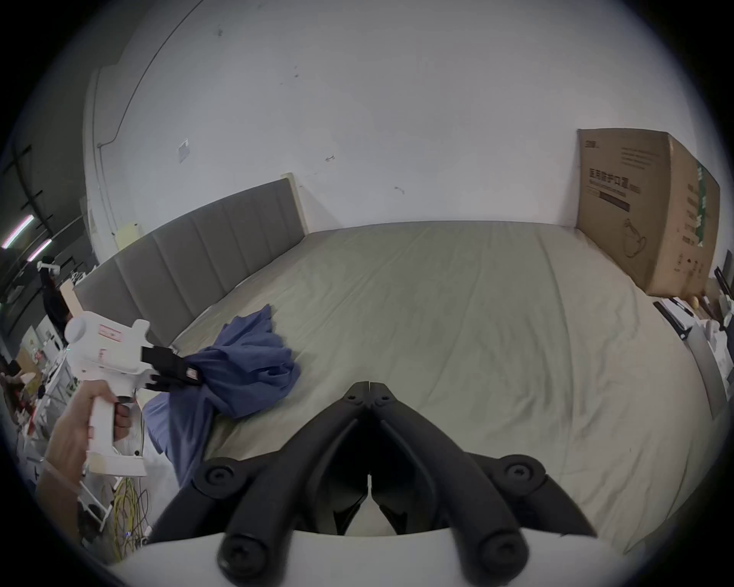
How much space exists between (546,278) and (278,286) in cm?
80.0

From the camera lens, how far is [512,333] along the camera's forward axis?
0.34 metres

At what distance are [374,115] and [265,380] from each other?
1.09m

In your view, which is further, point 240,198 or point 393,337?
point 240,198

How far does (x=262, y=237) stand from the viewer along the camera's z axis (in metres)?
0.91

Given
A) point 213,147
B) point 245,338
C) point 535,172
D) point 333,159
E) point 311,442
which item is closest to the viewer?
point 311,442

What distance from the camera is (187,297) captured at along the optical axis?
23.09 inches

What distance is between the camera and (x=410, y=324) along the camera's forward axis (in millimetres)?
419

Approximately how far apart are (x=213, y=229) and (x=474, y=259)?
91.2cm

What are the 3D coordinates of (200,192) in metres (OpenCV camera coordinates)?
(-1.397, -0.852, 1.343)

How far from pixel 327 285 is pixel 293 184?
0.82m

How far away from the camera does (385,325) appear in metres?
0.43

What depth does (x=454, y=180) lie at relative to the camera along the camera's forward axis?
0.85m

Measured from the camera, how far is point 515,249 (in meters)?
0.60

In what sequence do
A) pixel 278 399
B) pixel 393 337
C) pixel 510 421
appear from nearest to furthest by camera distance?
pixel 510 421 → pixel 278 399 → pixel 393 337

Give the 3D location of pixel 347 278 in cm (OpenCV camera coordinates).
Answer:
(-5.7, -4.4, 63.0)

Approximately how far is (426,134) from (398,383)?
3.234ft

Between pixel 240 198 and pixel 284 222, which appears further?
pixel 284 222

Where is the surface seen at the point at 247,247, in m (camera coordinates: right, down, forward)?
(-0.512, -0.202, 0.832)

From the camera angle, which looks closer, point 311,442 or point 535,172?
point 311,442

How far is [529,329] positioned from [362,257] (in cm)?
55.3

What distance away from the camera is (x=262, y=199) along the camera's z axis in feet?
2.91

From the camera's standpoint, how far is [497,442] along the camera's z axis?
197 millimetres
